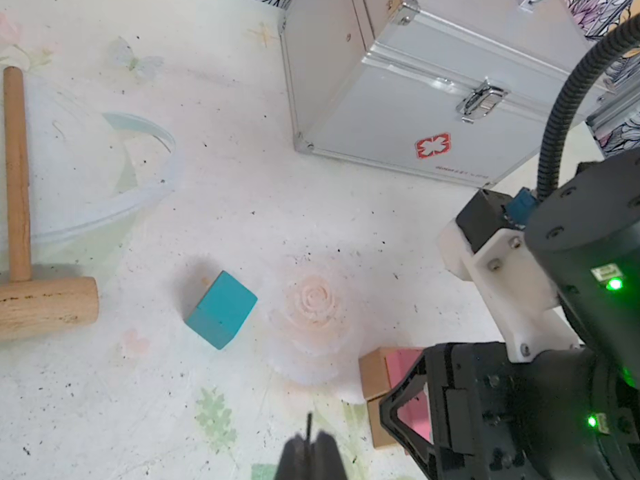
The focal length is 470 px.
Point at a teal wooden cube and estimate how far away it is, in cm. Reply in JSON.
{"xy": [225, 307], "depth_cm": 29.1}
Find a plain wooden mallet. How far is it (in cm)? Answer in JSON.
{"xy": [27, 307], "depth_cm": 24.4}
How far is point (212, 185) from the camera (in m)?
0.37
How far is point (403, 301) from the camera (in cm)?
40.1
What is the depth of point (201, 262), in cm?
33.2
